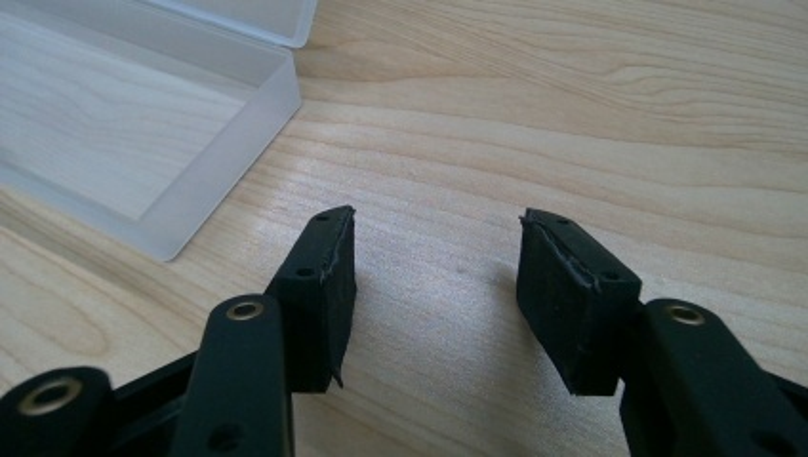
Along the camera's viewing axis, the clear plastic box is 5.4 in out.
